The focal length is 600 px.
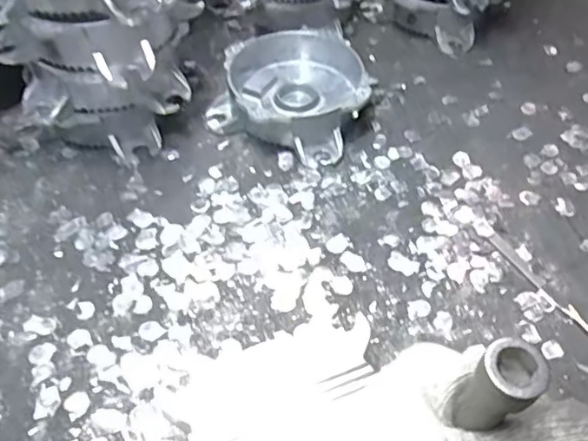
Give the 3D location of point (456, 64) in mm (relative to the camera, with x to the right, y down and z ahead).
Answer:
(173, -166, 628)

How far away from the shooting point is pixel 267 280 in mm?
457

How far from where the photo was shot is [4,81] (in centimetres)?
57.3

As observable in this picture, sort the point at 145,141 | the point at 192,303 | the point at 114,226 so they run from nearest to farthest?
the point at 192,303
the point at 114,226
the point at 145,141

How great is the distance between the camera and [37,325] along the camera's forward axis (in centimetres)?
43.8

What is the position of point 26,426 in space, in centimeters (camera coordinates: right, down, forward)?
(-17.0, 13.2, 39.2)

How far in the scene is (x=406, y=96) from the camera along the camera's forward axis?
0.593 m

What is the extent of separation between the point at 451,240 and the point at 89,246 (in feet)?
0.943

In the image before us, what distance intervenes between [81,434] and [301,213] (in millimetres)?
228

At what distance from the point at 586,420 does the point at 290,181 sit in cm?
33.2

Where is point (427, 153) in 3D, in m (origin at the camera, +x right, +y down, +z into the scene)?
(0.122, -0.061, 0.541)

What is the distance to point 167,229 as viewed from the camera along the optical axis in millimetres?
491

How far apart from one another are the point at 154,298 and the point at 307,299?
0.114m

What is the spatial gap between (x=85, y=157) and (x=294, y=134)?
18.7cm

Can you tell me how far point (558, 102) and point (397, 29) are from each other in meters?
0.197

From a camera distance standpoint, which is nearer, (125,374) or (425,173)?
(125,374)

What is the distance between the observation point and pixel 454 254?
46.8 centimetres

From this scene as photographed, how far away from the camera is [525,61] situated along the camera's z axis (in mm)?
629

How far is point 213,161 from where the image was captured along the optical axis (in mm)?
540

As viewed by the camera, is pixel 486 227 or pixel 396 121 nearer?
pixel 486 227

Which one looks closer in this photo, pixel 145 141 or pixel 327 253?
pixel 327 253

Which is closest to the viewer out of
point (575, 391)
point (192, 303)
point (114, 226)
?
point (575, 391)

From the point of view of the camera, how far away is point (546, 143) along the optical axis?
544 mm
